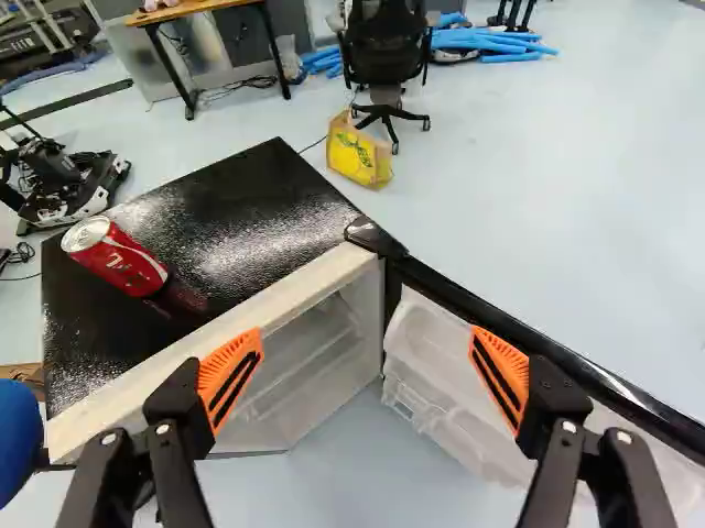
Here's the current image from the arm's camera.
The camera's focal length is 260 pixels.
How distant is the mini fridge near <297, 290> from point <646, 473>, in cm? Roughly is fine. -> about 32 cm
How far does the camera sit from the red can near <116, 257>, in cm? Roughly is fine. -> about 30 cm
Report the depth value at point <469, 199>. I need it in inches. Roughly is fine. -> about 62 in
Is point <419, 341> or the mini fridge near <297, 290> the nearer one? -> the mini fridge near <297, 290>
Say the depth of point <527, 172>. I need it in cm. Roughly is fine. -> about 166 cm
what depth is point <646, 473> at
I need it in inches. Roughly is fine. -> about 3 in
